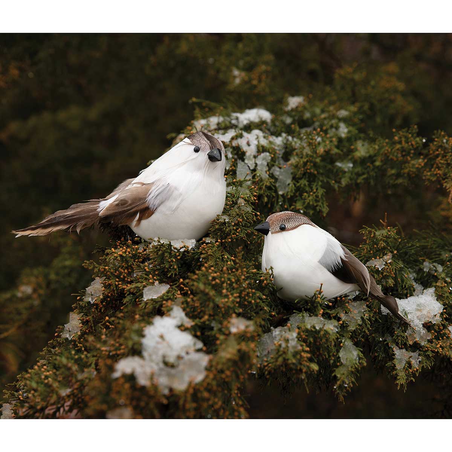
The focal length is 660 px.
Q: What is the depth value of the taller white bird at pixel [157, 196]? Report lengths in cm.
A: Somewhere near 44.9 centimeters.
